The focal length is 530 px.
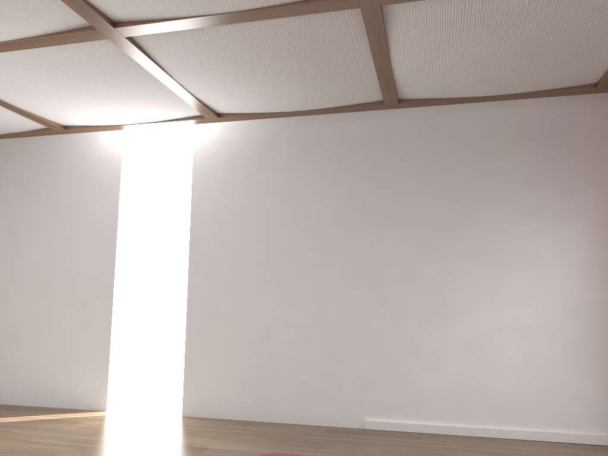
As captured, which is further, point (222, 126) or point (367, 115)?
point (222, 126)

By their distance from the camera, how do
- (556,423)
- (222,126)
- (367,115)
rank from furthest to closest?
(222,126), (367,115), (556,423)

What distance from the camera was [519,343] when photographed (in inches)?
148

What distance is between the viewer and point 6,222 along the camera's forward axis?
498 centimetres

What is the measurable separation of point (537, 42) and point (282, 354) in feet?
9.16

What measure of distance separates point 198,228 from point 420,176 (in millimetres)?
1895

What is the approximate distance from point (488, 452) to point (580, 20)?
2.57 m

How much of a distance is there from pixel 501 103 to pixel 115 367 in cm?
388

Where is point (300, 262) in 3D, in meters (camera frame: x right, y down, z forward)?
(-0.03, 0.28, 4.23)

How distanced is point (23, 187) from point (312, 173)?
2.81 metres

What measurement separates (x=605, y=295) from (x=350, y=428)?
2051 millimetres

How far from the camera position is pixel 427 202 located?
4.06 m

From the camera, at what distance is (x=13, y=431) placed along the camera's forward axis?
3724mm

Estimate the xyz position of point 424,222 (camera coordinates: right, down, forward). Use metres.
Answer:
(0.93, -0.04, 4.04)

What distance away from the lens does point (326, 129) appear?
14.2 feet

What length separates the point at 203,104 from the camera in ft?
12.7

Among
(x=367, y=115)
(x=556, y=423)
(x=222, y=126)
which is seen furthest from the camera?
(x=222, y=126)

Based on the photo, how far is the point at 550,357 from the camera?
3.70 m

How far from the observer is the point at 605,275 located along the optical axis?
3695mm

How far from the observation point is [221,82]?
3416 millimetres

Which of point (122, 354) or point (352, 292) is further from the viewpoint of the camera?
point (122, 354)

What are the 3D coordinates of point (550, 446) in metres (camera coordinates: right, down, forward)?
(1.64, 1.45, 3.50)

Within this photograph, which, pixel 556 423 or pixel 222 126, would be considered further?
pixel 222 126
